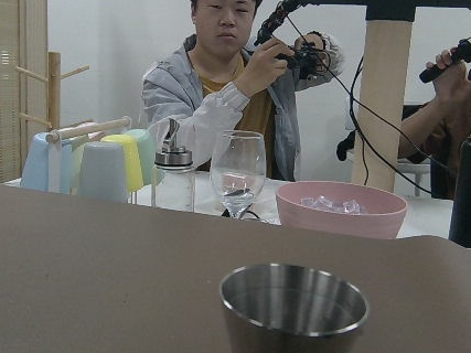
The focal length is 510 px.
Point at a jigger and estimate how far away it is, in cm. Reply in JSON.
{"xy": [293, 317], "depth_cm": 18.2}
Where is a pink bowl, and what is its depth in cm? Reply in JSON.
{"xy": [382, 201], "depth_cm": 81.8}
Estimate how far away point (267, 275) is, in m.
0.18
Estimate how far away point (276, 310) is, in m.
0.18
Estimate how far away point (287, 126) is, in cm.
135.2
